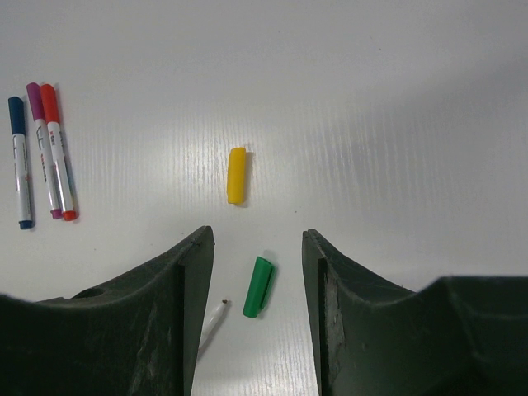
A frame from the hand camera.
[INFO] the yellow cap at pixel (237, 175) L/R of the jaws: left
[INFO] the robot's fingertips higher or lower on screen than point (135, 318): higher
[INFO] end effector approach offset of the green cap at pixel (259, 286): 0.5 in
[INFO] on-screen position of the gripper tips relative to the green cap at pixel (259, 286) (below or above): above
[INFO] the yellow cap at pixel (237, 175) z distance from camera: 9.4 in
